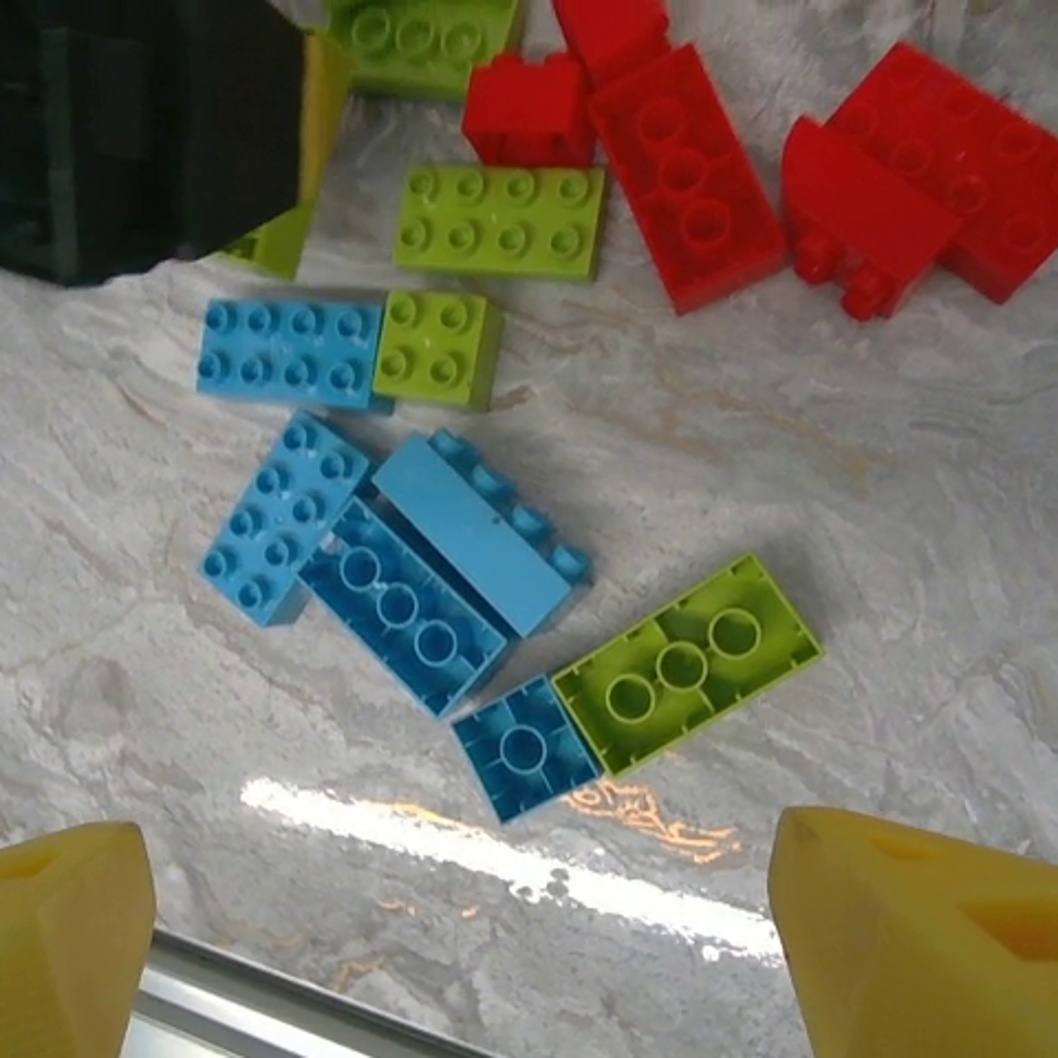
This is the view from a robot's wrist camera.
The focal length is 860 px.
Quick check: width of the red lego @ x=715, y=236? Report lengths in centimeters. Something like 3.2 centimeters.
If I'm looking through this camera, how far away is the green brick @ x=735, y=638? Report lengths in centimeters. That's 22.8 centimeters.
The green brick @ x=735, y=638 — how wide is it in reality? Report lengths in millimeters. About 31 millimeters.
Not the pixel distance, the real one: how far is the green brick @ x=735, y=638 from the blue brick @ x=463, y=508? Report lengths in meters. approx 0.080 meters
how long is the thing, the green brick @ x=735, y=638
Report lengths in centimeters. 6.4 centimeters end to end.
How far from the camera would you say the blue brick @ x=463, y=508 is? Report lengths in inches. It's roughly 9.3 inches from the lens.
